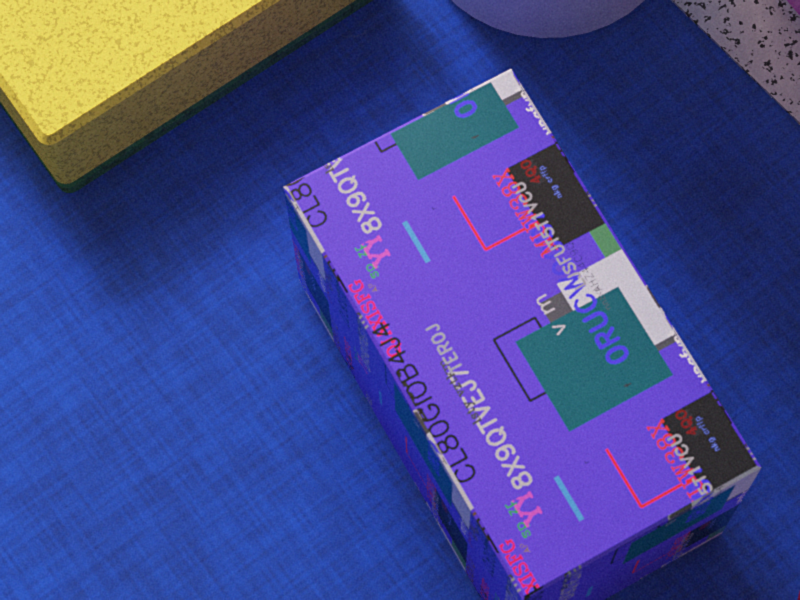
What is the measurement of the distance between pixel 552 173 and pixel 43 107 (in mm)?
139

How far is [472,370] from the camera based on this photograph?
1.663ft

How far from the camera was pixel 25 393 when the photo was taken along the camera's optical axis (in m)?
0.58

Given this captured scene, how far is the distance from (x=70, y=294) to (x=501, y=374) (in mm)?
142

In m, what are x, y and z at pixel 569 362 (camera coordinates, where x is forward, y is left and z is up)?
(0.507, -0.040, -0.015)

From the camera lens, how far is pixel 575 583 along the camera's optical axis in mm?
509

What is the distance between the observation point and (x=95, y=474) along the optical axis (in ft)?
1.89

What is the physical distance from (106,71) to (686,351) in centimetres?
17.3

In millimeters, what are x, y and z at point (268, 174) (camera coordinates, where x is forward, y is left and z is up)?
(601, 36, 35)

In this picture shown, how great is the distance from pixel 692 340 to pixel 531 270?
3.40 inches

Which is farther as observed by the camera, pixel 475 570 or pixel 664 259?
pixel 664 259

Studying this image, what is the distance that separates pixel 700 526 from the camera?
53.4cm

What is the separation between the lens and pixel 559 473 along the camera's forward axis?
499mm

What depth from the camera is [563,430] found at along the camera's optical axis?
1.647 ft

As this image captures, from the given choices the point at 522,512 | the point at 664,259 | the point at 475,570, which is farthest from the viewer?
the point at 664,259

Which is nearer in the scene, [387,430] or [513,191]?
[513,191]

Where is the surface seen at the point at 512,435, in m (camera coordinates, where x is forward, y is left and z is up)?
(0.502, -0.026, -0.031)

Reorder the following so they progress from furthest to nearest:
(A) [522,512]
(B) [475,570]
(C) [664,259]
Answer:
(C) [664,259] > (B) [475,570] > (A) [522,512]

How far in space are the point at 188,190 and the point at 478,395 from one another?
13.3cm

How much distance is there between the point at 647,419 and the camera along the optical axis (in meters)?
0.50

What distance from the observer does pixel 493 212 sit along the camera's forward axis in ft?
1.70
